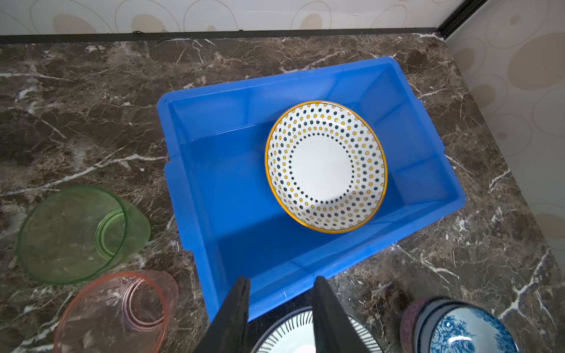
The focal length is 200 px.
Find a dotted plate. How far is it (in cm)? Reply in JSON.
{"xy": [324, 156], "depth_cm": 34.3}
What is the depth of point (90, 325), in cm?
18.7
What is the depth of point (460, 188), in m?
0.285
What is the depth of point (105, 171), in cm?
28.0
